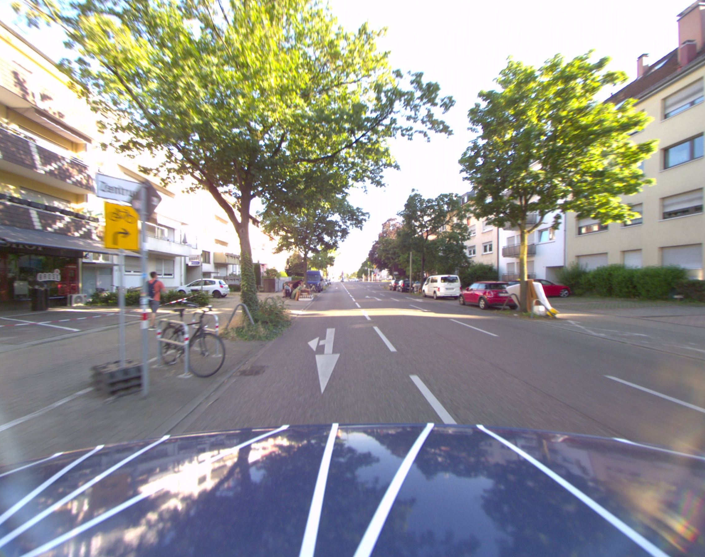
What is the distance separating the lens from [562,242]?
2405 centimetres

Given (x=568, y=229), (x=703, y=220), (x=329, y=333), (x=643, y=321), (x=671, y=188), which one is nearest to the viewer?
(x=329, y=333)

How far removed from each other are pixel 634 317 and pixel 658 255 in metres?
8.39

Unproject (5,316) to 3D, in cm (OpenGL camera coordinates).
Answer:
(-1404, -153, -1045)

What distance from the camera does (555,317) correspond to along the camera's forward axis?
11312mm

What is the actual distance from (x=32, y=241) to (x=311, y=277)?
25.1 m

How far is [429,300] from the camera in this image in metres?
21.4

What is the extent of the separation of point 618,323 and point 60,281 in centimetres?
2453

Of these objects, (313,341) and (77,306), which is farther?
(77,306)

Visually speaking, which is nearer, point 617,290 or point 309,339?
point 309,339

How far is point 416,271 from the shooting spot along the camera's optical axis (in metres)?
46.1

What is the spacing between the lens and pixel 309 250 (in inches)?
924

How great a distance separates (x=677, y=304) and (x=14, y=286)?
1229 inches

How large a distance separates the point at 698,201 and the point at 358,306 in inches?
709

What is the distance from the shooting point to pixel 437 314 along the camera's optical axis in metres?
12.8

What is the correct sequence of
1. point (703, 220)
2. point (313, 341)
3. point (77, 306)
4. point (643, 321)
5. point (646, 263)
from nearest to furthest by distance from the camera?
point (313, 341) < point (643, 321) < point (77, 306) < point (703, 220) < point (646, 263)

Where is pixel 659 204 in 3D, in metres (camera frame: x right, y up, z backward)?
(17.17, 4.16, -17.06)

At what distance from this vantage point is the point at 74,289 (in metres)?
13.9

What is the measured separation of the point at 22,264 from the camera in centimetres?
1366

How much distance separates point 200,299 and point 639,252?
2583cm

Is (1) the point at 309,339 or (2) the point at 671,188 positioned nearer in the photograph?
(1) the point at 309,339

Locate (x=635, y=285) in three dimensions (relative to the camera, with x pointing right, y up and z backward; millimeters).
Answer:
(16165, -414, -17212)

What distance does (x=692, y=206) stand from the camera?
15.7 meters
